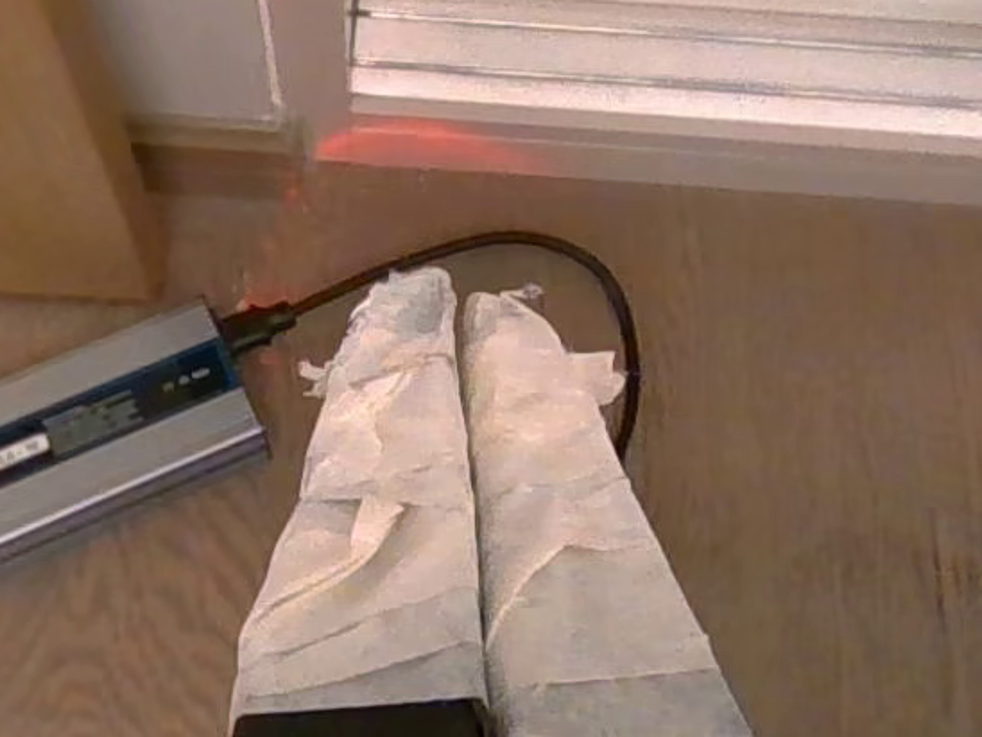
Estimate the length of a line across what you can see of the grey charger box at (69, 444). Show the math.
Actual size ≈ 11.1 cm
Endpoints: (36, 366), (102, 519)
Apparent size = √((102 - 36)² + (519 - 366)²) = 167 px
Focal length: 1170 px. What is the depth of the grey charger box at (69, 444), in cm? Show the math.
Distance from the camera = focal length × actual size / apparent size = 1170 × 11.1 / 167 = 77.8 cm
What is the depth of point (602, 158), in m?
0.840
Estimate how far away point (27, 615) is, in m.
0.747
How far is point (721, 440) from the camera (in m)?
0.772
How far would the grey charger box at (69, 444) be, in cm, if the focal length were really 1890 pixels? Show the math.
Distance from the camera = focal length × actual size / apparent size = 1890 × 11.1 / 167 = 125.6 cm
